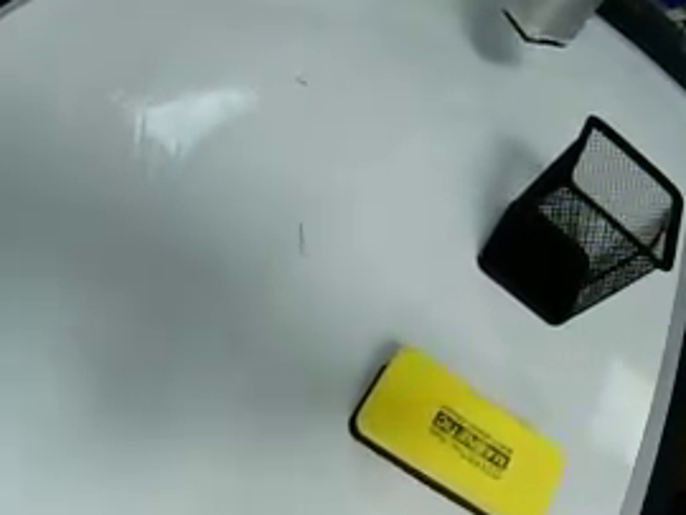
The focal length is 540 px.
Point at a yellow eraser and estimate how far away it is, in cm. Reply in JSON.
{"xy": [417, 414], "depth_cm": 26.2}
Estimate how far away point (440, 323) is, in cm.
30.8
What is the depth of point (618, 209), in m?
0.309
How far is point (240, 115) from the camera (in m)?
0.308
